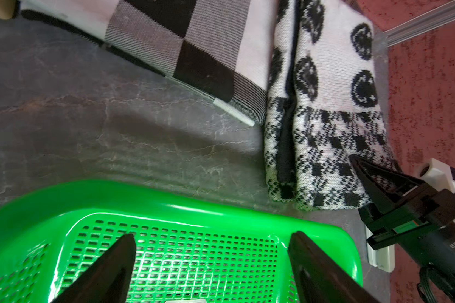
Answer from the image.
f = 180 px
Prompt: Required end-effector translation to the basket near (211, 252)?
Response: 0.1 centimeters left, 14.8 centimeters down and 9.0 centimeters forward from the fingertips.

